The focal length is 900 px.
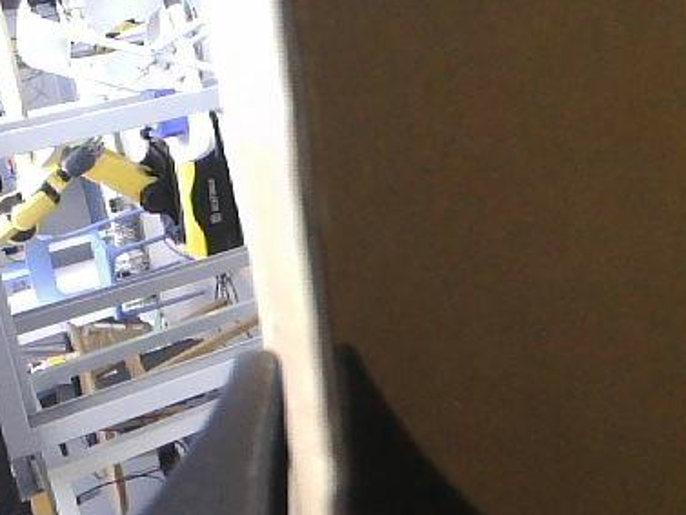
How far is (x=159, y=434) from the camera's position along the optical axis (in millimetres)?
2052

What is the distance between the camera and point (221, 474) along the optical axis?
87mm

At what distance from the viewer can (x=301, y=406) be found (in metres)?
0.105

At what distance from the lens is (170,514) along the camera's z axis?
3.18 inches

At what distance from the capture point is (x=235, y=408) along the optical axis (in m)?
0.100

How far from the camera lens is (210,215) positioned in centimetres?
320.4

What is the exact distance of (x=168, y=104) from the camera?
6.212 ft
